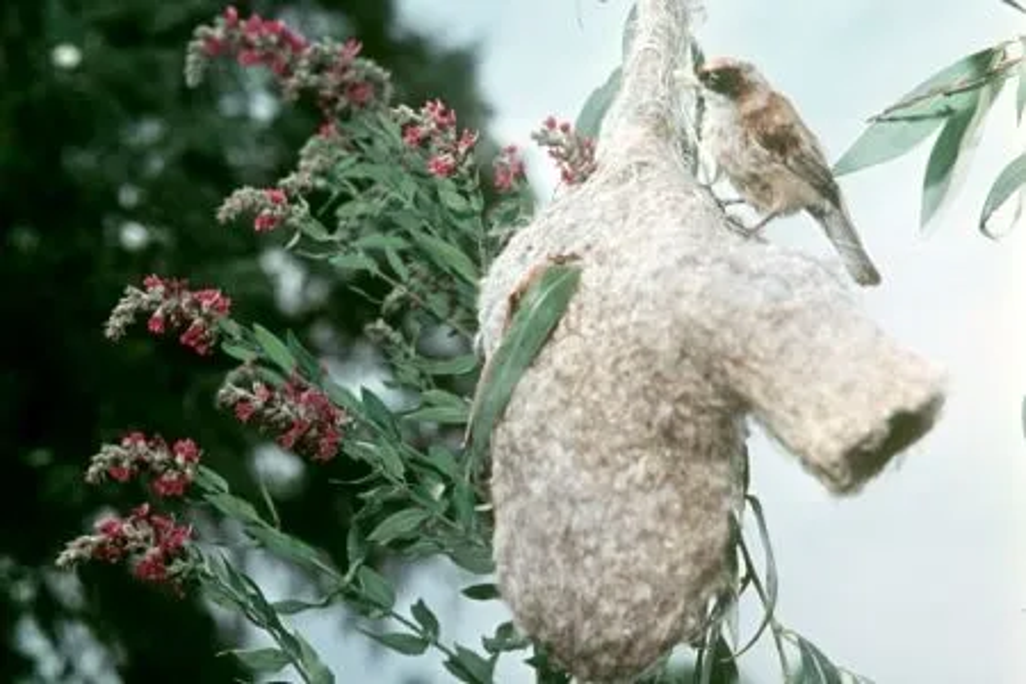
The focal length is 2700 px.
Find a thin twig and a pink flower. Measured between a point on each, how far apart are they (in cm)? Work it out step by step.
Thin twig: pixel (951, 87), depth ~ 109.1 cm
Pink flower: pixel (137, 548), depth ~ 115.4 cm
Offset in the image plane ~ 38.7 cm
Depth offset = 115.4 - 109.1 = 6.3 cm
Total distance = sqrt(offset in the image plane**2 + depth offset**2) = sqrt(38.7**2 + 6.3**2) = 39.2 cm
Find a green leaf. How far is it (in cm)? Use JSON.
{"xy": [520, 347], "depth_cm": 96.9}
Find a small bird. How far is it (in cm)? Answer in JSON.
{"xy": [774, 158], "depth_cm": 103.7}
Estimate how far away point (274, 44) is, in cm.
111.4
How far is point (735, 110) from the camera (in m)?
1.039
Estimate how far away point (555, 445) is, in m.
0.953
